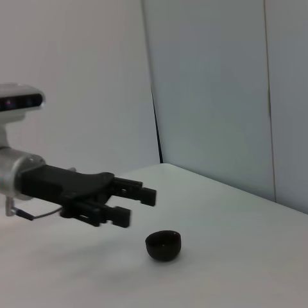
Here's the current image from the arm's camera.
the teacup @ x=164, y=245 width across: 5cm
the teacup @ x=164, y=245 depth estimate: 55cm
